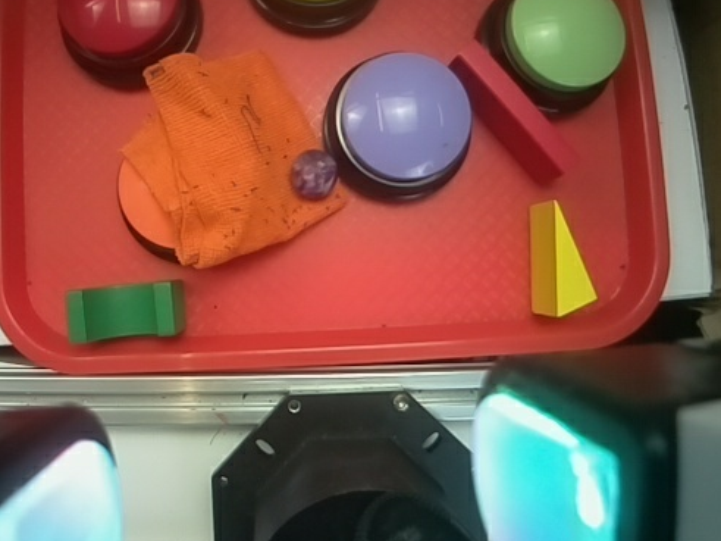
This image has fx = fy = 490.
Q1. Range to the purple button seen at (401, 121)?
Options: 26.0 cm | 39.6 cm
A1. 26.0 cm

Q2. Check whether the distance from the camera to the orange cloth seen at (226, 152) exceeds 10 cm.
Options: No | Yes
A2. Yes

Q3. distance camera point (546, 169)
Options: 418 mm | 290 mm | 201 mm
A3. 290 mm

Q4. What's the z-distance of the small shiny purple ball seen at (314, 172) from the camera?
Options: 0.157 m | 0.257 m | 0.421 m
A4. 0.257 m

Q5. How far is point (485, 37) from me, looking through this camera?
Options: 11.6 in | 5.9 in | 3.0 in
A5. 11.6 in

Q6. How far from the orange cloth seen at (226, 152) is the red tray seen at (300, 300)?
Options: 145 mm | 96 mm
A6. 96 mm

